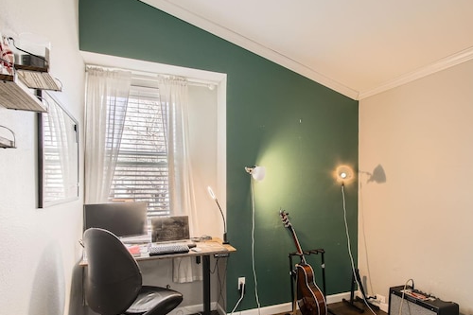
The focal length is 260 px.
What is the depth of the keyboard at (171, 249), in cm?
226.6
